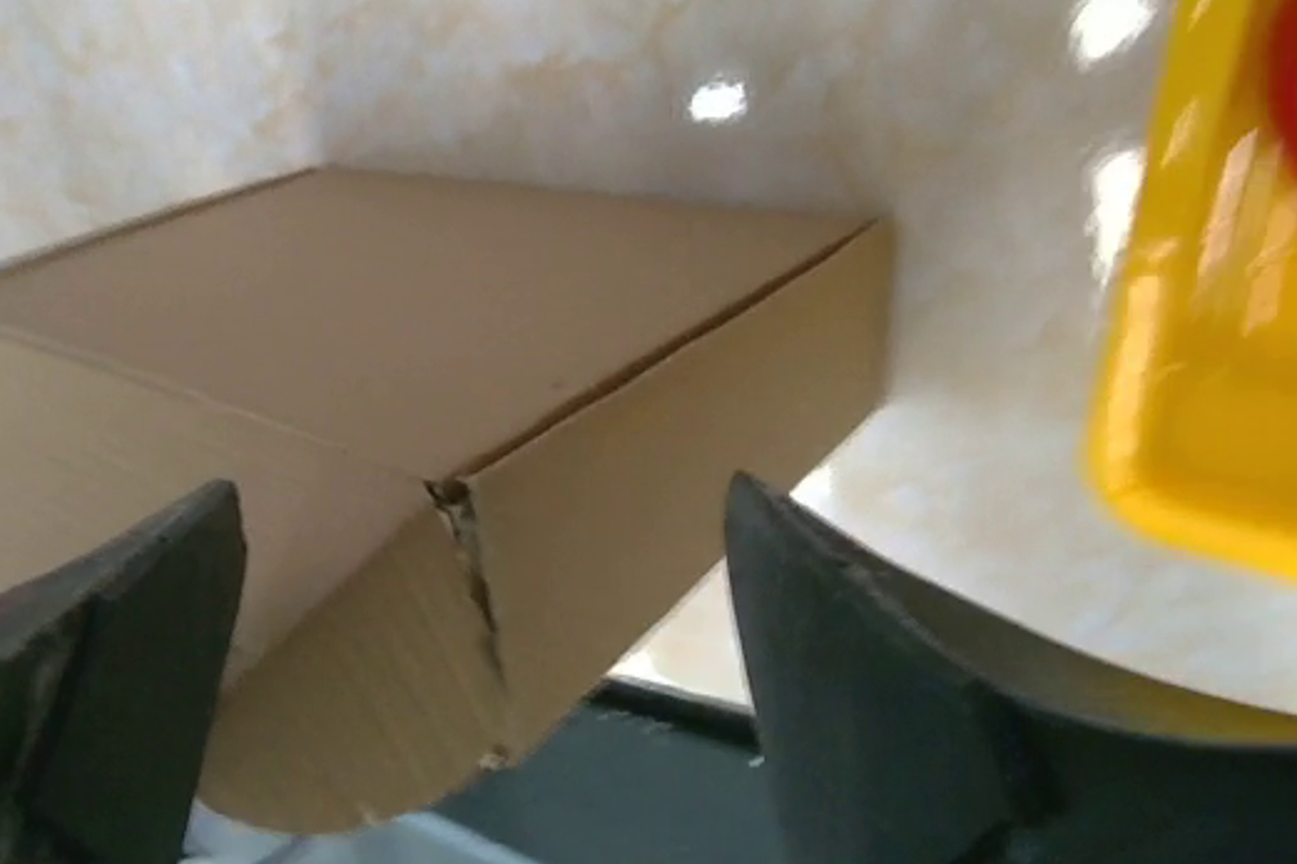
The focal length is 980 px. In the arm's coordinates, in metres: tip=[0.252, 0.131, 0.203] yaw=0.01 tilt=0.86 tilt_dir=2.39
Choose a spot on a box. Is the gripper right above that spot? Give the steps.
Box: pixel (479, 399)
Where the gripper would land: (898, 283)
Offset right in the image ≈ -0.032 m
Offset up in the image ≈ -0.002 m
Image right, in the arm's axes = (cos(yaw), sin(yaw)) = (cos(0.01), sin(0.01)) = (1.000, 0.010)
Image up, in the arm's axes = (-sin(yaw), cos(yaw)) = (-0.010, 1.000)
Move = offset right * image right + offset up * image up = -0.032 * (1.000, 0.010) + (-0.002) * (-0.010, 1.000) = (-0.032, -0.002) m
New position = tip + move = (0.252, 0.131) + (-0.032, -0.002) = (0.220, 0.129) m
Distance to move = sqrt((-0.032)^2 + (-0.002)^2) = 0.032 m
Lined up (within 0.02 m)? 0.032 >= 0.02, so no
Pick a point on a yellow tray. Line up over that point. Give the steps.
Yellow tray: pixel (1198, 417)
Where the gripper would land: (898, 283)
Offset right in the image ≈ 0.079 m
Offset up in the image ≈ -0.014 m
Image right, in the arm's axes = (cos(yaw), sin(yaw)) = (cos(0.01), sin(0.01)) = (1.000, 0.010)
Image up, in the arm's axes = (-sin(yaw), cos(yaw)) = (-0.010, 1.000)
Move = offset right * image right + offset up * image up = 0.079 * (1.000, 0.010) + (-0.014) * (-0.010, 1.000) = (0.079, -0.013) m
New position = tip + move = (0.252, 0.131) + (0.079, -0.013) = (0.331, 0.118) m
Distance to move = sqrt(0.079^2 + (-0.013)^2) = 0.080 m
Lined up already (within 0.02 m)? 0.080 >= 0.02, so no
